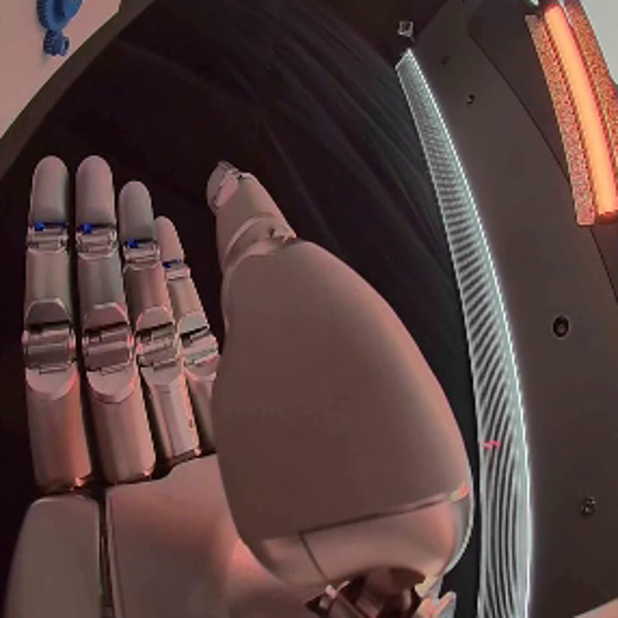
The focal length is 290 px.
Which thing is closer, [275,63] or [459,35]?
[275,63]

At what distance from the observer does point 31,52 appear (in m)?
0.13

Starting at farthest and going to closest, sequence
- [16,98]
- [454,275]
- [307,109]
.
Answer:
[454,275] → [307,109] → [16,98]

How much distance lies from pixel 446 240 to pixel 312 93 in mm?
1029

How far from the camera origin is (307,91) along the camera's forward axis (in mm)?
1050

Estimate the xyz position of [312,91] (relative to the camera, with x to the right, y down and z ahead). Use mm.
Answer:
(37, -717, 1080)

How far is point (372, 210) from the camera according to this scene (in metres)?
1.08

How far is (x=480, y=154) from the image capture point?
5.395ft

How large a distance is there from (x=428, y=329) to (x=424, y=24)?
9.080 feet

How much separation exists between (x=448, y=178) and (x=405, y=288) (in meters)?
1.07

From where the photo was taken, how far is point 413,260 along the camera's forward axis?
1214 millimetres

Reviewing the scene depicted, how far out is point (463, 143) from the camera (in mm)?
1787

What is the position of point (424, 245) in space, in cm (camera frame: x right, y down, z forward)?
(56.2, -23.5, 135.2)

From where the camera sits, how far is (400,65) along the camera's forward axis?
100.24 inches

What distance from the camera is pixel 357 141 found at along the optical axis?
1.20 metres

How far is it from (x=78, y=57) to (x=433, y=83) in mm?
2735

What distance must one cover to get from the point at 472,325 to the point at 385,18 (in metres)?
2.53

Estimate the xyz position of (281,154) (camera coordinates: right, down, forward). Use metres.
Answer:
(-0.070, -0.358, 0.794)

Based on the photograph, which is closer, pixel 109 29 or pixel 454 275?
pixel 109 29

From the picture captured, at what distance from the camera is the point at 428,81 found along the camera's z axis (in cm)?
222.0

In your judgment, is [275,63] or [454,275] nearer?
[275,63]

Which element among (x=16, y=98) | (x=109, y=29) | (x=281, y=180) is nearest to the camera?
(x=16, y=98)

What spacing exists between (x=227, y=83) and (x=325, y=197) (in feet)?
1.33
